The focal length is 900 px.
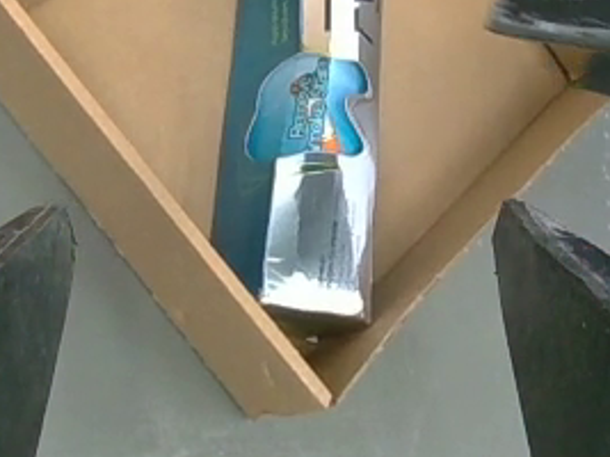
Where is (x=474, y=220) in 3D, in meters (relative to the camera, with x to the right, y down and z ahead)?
(0.072, -0.004, 0.388)

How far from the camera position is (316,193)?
0.333 m

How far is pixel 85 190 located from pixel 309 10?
11.3cm

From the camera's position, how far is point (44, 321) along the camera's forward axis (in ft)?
0.449

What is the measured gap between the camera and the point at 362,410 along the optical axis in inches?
14.71

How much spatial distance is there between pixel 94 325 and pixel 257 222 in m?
0.070

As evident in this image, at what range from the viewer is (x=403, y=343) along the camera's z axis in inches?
15.35

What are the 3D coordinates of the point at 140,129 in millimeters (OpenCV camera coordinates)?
(-66, -40, 357)

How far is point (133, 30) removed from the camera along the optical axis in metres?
0.365

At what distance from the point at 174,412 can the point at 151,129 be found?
11.0cm

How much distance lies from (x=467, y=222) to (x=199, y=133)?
12.1 centimetres

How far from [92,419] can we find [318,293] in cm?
9.1

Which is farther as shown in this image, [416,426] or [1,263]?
[416,426]

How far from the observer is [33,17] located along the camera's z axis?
1.137 feet

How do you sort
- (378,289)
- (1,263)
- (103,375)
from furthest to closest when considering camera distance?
(378,289)
(103,375)
(1,263)

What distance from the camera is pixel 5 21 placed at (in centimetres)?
28.7

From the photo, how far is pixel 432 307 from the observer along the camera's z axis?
15.80 inches

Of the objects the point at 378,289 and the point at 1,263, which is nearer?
the point at 1,263

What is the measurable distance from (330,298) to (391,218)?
0.086 m

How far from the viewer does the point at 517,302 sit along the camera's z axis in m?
0.140

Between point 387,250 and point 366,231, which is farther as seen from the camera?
point 387,250

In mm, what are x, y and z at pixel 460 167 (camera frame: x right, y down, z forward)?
(74, -29, 427)

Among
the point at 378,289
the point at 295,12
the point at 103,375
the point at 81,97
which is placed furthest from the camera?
the point at 378,289
